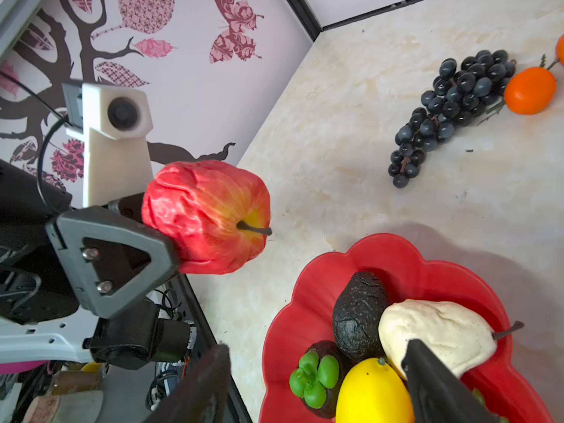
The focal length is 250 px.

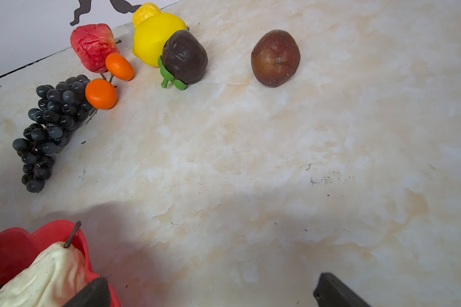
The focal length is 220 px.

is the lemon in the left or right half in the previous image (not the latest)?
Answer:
right
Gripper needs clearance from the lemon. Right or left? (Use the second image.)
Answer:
right
